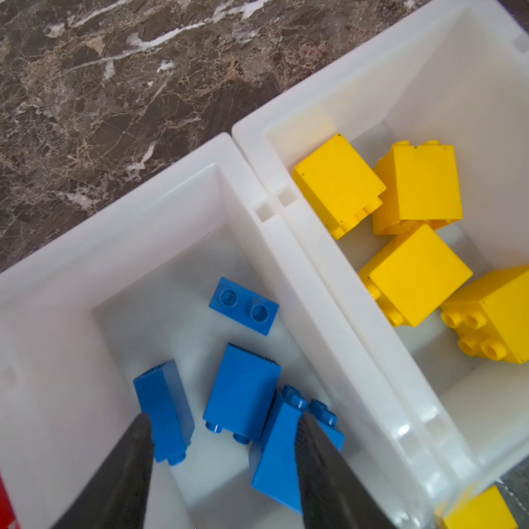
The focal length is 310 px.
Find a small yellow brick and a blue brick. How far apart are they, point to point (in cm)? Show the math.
Small yellow brick: pixel (337, 181), depth ≈ 16.2 cm
Blue brick: pixel (235, 300), depth ≈ 14.8 cm
Gap in the image plane ≈ 7.9 cm
Depth gap = 16.2 - 14.8 = 1.4 cm
Distance = √(gap in the image plane² + depth gap²) = √(7.9² + 1.4²) = 8.0 cm
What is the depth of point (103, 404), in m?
0.148
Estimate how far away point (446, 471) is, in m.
0.098
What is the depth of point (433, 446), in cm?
9.9
